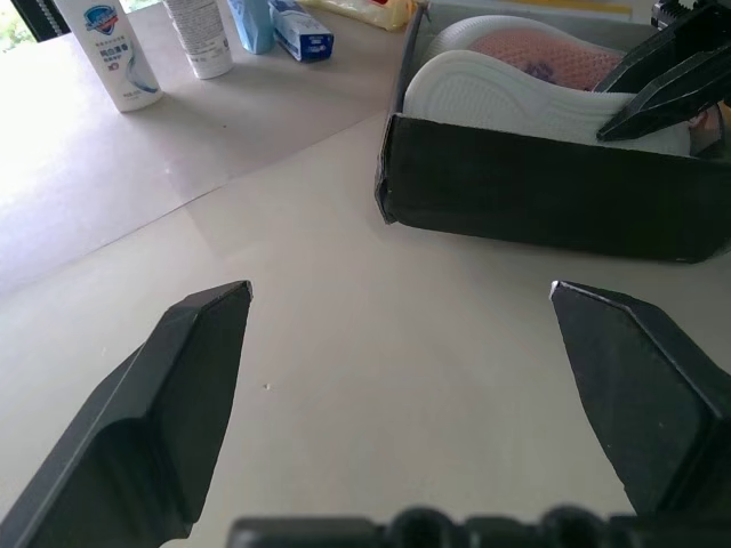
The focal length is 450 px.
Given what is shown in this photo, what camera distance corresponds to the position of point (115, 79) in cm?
38.1

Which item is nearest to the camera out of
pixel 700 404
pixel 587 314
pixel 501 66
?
pixel 700 404

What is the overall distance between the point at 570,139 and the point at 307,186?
6.97 inches

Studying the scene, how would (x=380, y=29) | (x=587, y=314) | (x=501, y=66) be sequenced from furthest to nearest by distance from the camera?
(x=380, y=29), (x=501, y=66), (x=587, y=314)

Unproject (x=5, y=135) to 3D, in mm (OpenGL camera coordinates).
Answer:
(-327, 128, -400)

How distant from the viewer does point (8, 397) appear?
241mm

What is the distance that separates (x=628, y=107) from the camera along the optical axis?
214mm

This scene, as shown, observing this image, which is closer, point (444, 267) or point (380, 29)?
point (444, 267)

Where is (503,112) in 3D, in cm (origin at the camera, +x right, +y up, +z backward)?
(6.9, 8.3, -22.6)

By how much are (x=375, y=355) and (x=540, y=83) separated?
0.159 meters

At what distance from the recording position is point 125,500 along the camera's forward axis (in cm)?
6.0

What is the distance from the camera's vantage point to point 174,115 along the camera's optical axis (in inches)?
15.73

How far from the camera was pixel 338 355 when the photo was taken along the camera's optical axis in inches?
9.27

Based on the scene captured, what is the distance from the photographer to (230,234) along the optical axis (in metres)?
0.302

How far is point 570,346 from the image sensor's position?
0.310ft

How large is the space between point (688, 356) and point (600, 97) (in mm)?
194

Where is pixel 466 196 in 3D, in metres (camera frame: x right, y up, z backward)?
(0.051, 0.041, -0.231)

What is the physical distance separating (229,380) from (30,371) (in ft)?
0.769

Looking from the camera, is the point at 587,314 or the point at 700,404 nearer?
the point at 700,404

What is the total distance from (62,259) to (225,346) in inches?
11.08

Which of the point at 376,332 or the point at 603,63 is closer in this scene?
the point at 376,332

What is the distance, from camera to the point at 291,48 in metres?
0.433

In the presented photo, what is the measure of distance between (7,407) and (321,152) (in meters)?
0.257
